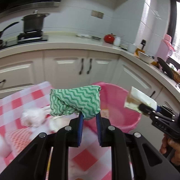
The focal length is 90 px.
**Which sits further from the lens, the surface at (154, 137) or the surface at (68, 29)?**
the surface at (68, 29)

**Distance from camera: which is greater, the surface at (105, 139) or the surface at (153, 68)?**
the surface at (153, 68)

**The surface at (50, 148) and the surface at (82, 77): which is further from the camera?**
the surface at (82, 77)

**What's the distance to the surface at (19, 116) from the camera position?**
23.5 cm

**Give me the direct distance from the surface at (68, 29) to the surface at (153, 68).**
96.9 cm

